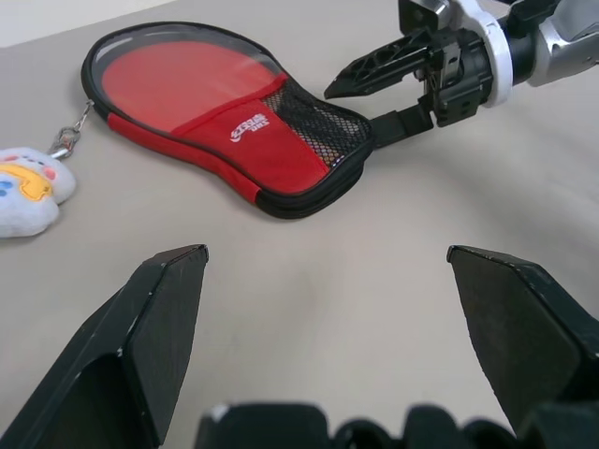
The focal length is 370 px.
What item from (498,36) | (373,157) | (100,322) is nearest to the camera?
(100,322)

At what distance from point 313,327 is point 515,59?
8.30 inches

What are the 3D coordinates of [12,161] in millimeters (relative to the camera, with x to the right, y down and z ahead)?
(-177, -40, 223)

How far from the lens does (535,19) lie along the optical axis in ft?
0.722

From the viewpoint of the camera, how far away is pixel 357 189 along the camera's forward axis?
28.4 centimetres

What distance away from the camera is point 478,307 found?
3.49 inches

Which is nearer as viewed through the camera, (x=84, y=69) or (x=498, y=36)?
(x=498, y=36)

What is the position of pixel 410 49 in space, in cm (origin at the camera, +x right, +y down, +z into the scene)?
(7.1, -11.5, 23.7)

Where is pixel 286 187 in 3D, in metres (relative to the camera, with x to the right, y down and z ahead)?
(-0.009, -0.026, 0.250)

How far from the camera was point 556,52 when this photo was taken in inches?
8.88

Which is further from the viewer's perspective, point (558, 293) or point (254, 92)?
point (254, 92)

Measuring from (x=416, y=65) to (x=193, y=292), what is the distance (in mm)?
216

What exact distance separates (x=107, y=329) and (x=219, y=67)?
0.332m

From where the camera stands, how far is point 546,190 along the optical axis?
11.69 inches

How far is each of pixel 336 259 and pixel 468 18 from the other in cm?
17.5

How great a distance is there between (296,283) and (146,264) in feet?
0.512

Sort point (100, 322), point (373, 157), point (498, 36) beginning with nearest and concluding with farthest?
point (100, 322) < point (498, 36) < point (373, 157)

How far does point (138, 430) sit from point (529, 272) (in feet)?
0.262

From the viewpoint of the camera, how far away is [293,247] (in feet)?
0.810

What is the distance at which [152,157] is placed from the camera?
29.5cm

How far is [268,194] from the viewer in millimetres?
248

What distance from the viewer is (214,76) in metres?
0.335
